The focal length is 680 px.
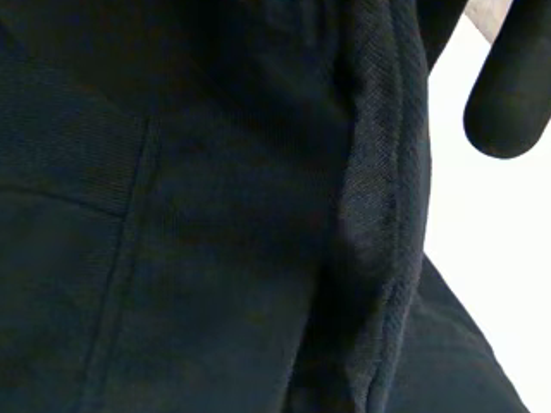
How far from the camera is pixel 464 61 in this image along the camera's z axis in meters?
0.548

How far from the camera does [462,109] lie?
19.38 inches

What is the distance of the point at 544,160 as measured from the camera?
0.537 meters

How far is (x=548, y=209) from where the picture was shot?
49.1cm

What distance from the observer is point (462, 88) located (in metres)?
0.512

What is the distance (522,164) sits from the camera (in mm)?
506

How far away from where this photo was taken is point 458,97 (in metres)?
0.502
